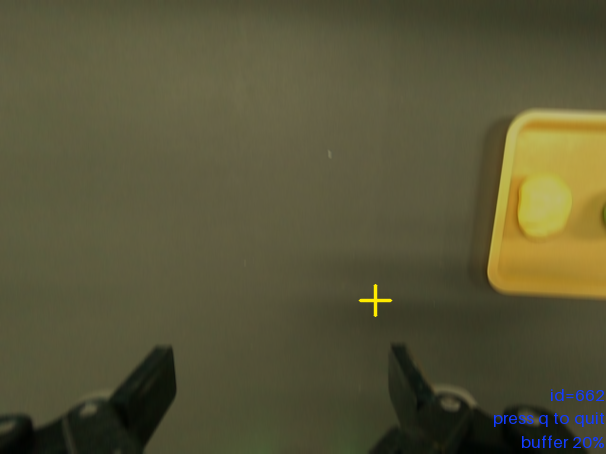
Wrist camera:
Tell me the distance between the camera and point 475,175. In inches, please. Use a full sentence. The distance between the camera and point 475,175 comes out to 21.4 inches.
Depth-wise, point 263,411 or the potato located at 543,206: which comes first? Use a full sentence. From the camera's viewpoint, the closer of point 263,411 and the potato located at 543,206 is the potato located at 543,206.
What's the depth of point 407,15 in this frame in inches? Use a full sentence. The distance from the camera to point 407,15 is 19.9 inches.
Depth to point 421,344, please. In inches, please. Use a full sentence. Point 421,344 appears at a camera distance of 23.7 inches.
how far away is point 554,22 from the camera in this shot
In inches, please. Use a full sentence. Measured from the camera, point 554,22 is 19.6 inches away.
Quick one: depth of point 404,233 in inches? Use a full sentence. The z-distance from the camera to point 404,233 is 22.3 inches.
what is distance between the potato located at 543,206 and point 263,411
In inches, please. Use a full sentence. The 3D distance between the potato located at 543,206 and point 263,411 comes to 21.7 inches.
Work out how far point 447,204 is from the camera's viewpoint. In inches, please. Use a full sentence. The estimated depth of point 447,204 from the camera is 21.8 inches.
